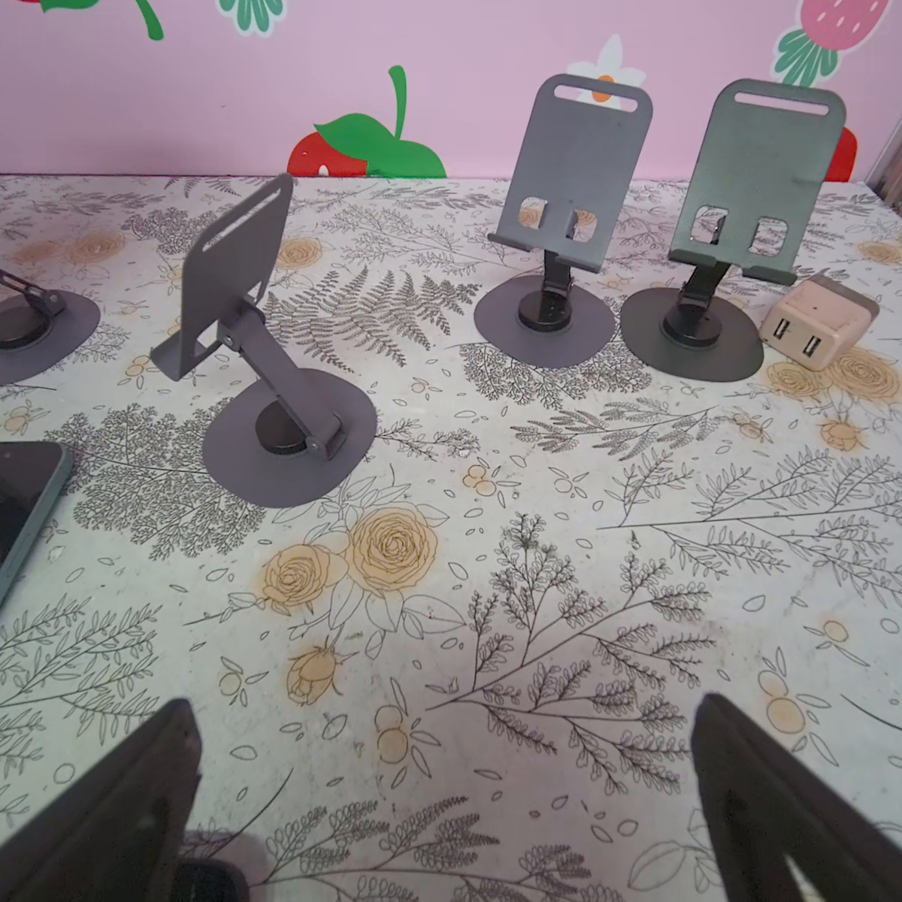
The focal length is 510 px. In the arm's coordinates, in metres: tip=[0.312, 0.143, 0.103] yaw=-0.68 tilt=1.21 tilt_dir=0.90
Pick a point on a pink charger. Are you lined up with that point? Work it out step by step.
Pink charger: pixel (814, 320)
Going straight down, the gripper lands at: (445, 814)
Gap right in the image ≈ 0.203 m
Gap up in the image ≈ 0.204 m
Image right, in the arm's axes = (cos(yaw), sin(yaw)) = (cos(-0.68), sin(-0.68)) = (0.778, -0.629)
Image up, in the arm's axes = (-sin(yaw), cos(yaw)) = (0.629, 0.778)
Move = gap right × image right + gap up × image up = 0.203 × (0.778, -0.629) + 0.204 × (0.629, 0.778) = (0.286, 0.031) m
Goal = tip + move = (0.312, 0.143) + (0.286, 0.031) = (0.598, 0.174) m
Distance to move = √(0.286² + 0.031²) = 0.288 m
Lined up (within 0.02 m)? 0.288 ≥ 0.02, so no
